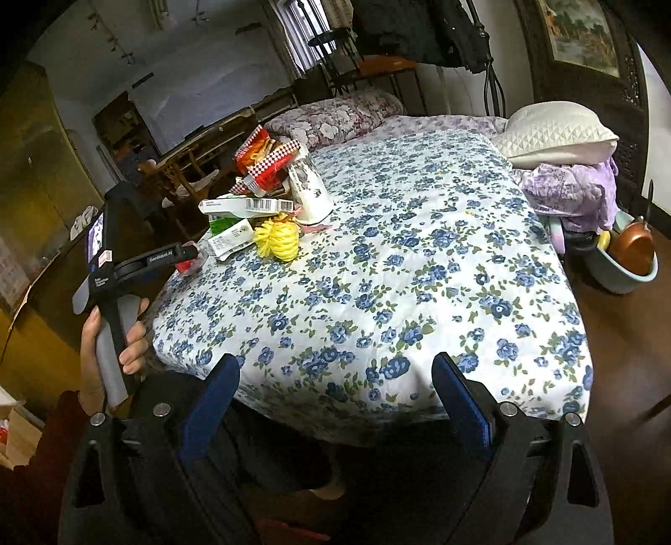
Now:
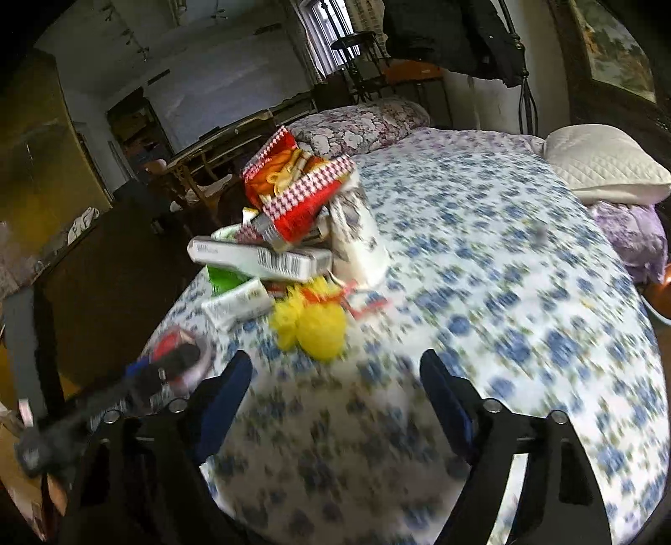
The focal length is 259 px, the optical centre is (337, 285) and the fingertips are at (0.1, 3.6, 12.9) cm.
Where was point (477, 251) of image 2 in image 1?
[393, 193]
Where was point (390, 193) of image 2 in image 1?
[343, 167]
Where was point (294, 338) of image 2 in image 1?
[267, 247]
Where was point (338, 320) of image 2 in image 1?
[292, 231]
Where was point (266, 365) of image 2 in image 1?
[250, 274]
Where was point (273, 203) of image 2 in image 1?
[254, 168]
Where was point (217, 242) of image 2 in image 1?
[219, 199]
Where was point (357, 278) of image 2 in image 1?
[308, 214]
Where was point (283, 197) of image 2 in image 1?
[259, 164]
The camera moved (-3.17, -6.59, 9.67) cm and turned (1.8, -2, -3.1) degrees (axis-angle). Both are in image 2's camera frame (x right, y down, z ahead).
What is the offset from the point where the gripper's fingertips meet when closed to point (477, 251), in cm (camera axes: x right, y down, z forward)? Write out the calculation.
Match in image 1: (393, 193)
Lens distortion: too large to triangulate
Depth by eye ~ 18.6 cm
Right of the camera ~ 11.3 cm
Down from the camera ~ -2.8 cm
Offset = (right, down, depth) - fingertips = (11.3, -2.8, 18.6) - (0.1, 3.6, 12.9) = (11.2, -6.4, 5.7) cm
Would closing now pinch that exact spot? no
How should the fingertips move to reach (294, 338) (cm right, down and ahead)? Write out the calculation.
Match in image 1: (267, 247)
Lens distortion: small
Without the rotation = (267, 247) rotated by (-1.8, 2, 3.1) degrees = (279, 252)
Disparity in y = 252 - 338 = -86 px
Pixels from centre = 252 - 285 = -33 px
Depth = (focal length * move down - pixels from centre * move ahead) / disparity = (259 * (-6.59) - (-33) * 9.67) / (-86) = (-1706.81 - (-319.11)) / (-86) = -1387.7 / (-86) = 16.1 cm
Right of the camera = (x - centre x) * depth / focal length = (294 - 337) * 16.1 / 259 = -2.7 cm
Down from the camera = (y - centre y) * depth / focal length = (338 - 285) * 16.1 / 259 = 3.3 cm
Offset = (right, down, depth) - fingertips = (-2.7, 3.3, 16.1) - (0.1, 3.6, 12.9) = (-2.8, -0.3, 3.2) cm
Would closing now pinch that exact spot? no
